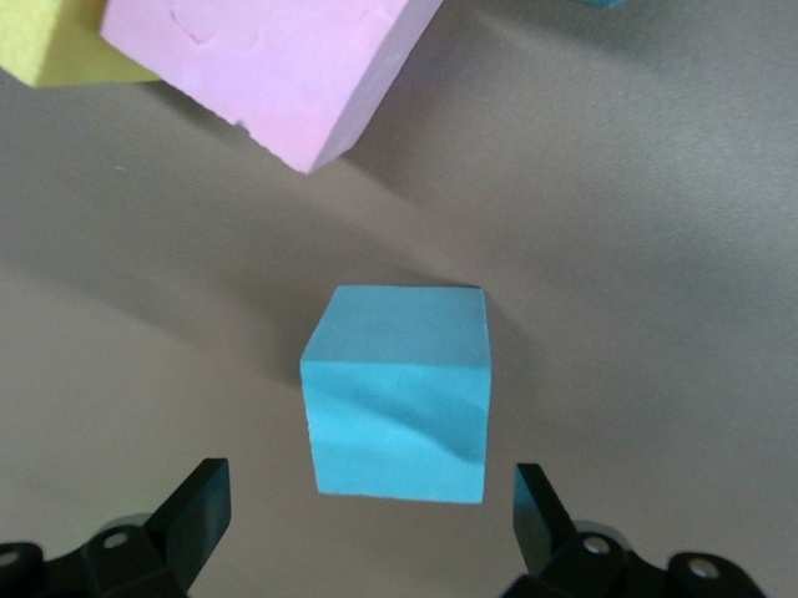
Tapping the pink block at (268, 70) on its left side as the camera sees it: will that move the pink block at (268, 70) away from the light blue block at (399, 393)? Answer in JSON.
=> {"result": "no"}
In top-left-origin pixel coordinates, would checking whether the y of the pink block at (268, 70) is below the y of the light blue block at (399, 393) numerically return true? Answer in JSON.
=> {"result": "yes"}
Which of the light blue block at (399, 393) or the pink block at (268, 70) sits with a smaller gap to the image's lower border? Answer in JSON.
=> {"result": "the light blue block"}
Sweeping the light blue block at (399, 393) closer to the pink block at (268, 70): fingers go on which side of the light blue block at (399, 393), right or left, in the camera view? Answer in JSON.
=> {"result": "right"}
